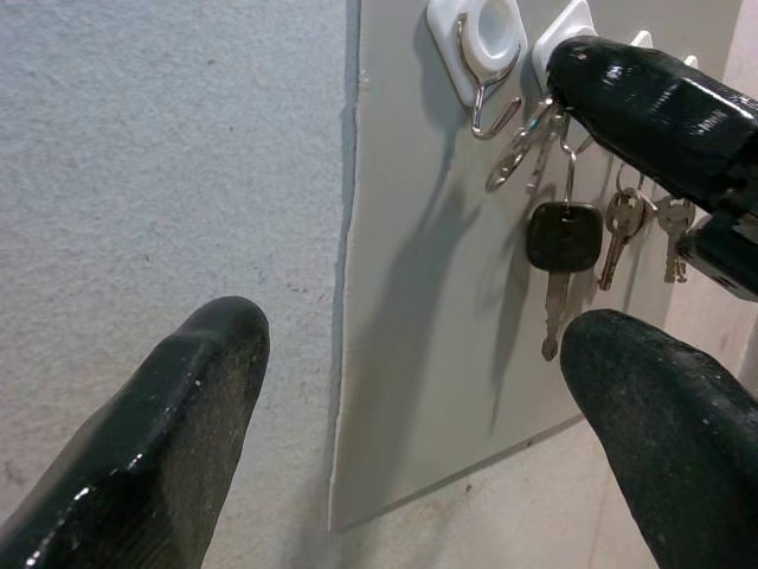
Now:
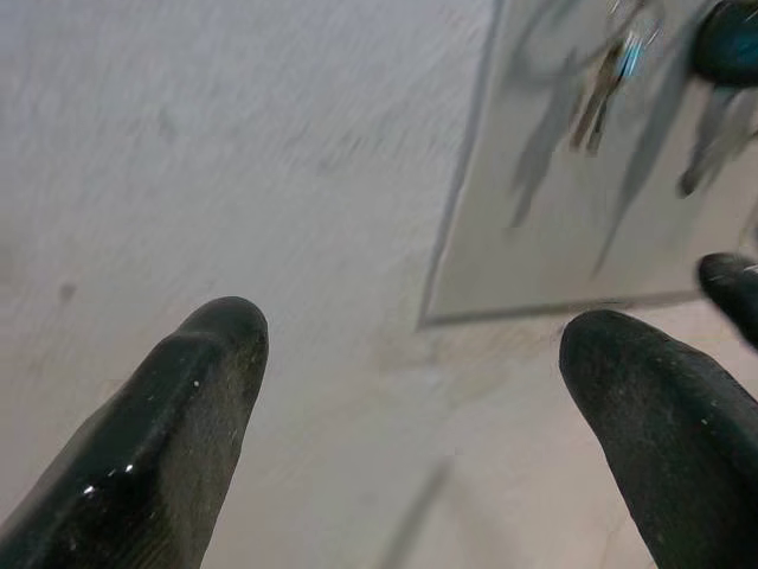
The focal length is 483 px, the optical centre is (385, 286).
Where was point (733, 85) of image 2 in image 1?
[564, 271]
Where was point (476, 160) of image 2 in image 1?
[349, 387]
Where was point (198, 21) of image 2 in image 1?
[40, 373]
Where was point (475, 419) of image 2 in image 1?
out of view
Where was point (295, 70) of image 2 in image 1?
hidden
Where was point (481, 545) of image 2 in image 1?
out of view
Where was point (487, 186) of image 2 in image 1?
[364, 404]
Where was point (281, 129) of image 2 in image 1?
hidden
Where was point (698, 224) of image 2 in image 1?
hidden
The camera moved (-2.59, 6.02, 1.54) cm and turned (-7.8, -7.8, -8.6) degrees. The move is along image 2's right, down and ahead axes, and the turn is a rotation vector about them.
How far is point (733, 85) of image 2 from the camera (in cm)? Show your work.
Same point in image 1: (564, 271)
Lens distortion: small
Without the rotation = (564, 271) rotated by (7.8, 7.8, 8.6) degrees = (651, 236)
Disparity in y = 236 - 85 = 151 px
Pixels from centre = 236 - 286 = -50 px
Depth = (focal length × move down - pixels from centre × move ahead) / disparity = (483 × 6.02 - (-50) × 1.54) / 151 = (2907.66 - (-77)) / 151 = 2984.66 / 151 = 19.8 cm
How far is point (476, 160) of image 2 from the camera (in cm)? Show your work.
Same point in image 1: (349, 387)
Lens distortion: small
Without the rotation = (349, 387) rotated by (7.8, 7.8, 8.6) degrees = (405, 318)
Disparity in y = 318 - 160 = 158 px
Pixels from centre = 318 - 286 = 32 px
Depth = (focal length × move down - pixels from centre × move ahead) / disparity = (483 × 6.02 - 32 × 1.54) / 158 = (2907.66 - 49.28) / 158 = 2858.38 / 158 = 18.1 cm
